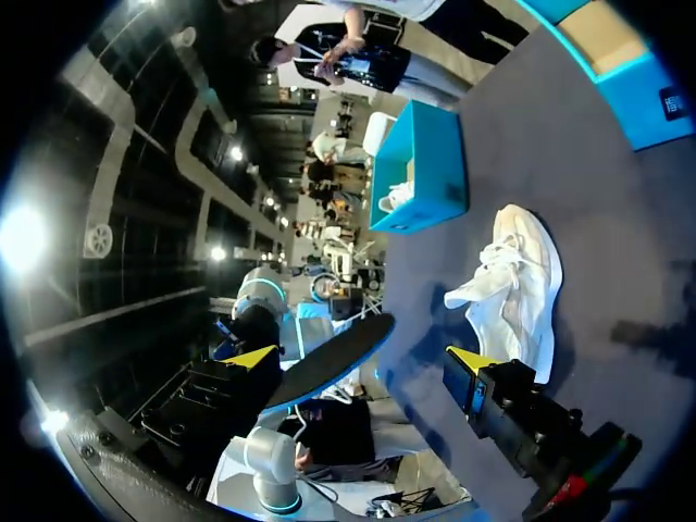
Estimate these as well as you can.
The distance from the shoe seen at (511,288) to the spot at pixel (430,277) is 16.0 inches.
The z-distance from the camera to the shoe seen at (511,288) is 9.3 inches.
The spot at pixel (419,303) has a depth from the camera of 27.3 inches.
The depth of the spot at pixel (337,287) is 128.2 inches.
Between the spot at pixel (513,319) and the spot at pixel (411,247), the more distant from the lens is the spot at pixel (411,247).
